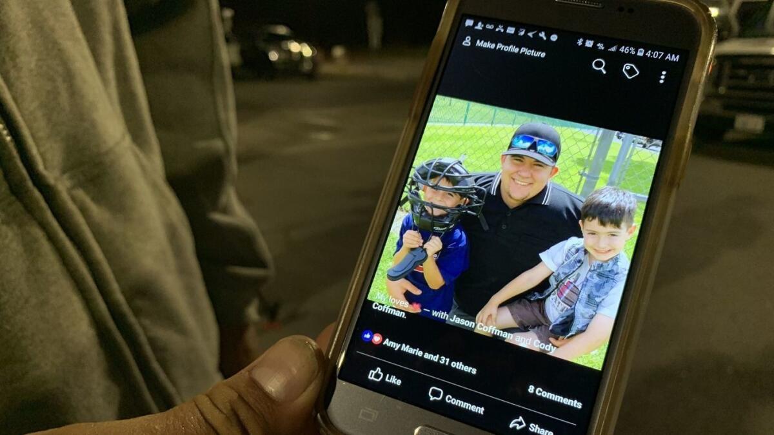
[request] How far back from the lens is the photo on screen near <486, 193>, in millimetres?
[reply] Approx. 202mm.
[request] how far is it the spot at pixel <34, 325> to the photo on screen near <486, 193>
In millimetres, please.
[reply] Approx. 125mm.
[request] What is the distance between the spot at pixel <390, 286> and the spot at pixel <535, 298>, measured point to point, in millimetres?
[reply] Approx. 43mm.
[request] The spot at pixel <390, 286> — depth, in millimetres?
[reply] Approx. 210mm.
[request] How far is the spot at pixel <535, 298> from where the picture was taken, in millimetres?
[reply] Approx. 194mm.
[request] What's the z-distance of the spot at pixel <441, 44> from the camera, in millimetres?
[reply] Approx. 219mm.
